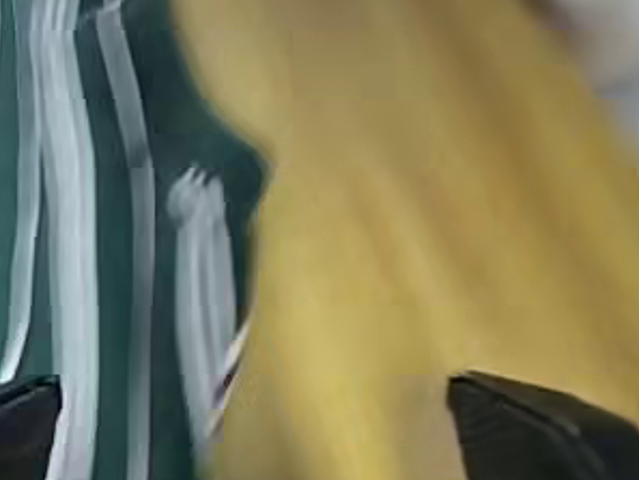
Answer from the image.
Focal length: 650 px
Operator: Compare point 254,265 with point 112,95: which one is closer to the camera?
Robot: point 254,265
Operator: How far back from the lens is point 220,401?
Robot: 12.4 cm
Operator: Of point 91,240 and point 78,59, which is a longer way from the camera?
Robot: point 78,59
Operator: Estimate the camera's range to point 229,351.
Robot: 12.9 cm
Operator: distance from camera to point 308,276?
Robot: 13.3 cm
